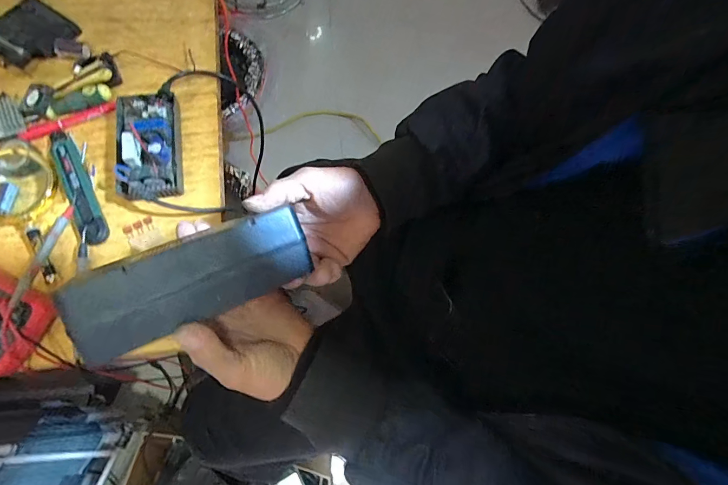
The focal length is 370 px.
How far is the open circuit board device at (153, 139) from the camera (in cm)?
44.9
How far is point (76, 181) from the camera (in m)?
0.445
